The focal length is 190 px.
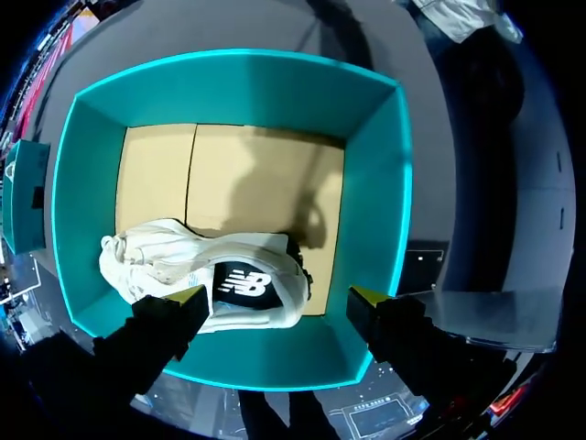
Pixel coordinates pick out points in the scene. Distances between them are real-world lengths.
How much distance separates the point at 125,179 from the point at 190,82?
19.9 cm

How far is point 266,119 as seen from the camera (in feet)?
0.733

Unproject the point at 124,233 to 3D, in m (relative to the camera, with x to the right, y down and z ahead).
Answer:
(-0.216, 0.018, 0.191)

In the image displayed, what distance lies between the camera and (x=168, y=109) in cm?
18.4

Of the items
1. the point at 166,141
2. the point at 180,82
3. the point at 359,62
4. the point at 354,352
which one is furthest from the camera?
the point at 359,62

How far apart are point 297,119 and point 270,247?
0.158 meters

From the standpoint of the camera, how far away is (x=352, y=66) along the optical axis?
0.117 meters

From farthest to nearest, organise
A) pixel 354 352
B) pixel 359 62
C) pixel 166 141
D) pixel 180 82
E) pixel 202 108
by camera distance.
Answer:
pixel 359 62 > pixel 166 141 > pixel 202 108 > pixel 354 352 > pixel 180 82

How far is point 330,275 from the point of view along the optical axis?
27.2 cm

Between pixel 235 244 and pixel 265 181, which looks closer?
pixel 235 244

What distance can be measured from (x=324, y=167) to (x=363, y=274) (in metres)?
0.152

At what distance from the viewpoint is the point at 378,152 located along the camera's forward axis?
169mm

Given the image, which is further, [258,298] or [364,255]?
[258,298]

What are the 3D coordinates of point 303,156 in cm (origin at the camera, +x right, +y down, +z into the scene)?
(2.2, -8.6, 25.5)

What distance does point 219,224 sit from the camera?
250mm

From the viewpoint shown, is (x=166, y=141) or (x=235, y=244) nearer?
(x=235, y=244)

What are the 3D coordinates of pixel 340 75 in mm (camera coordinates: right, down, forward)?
(45, -122, 126)

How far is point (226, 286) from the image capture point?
211 millimetres

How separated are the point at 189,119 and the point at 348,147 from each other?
0.741 feet

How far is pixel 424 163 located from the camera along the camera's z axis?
0.925ft

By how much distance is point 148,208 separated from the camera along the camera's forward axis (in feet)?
0.772

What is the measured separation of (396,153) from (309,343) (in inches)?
9.08

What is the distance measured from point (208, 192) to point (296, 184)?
0.120m
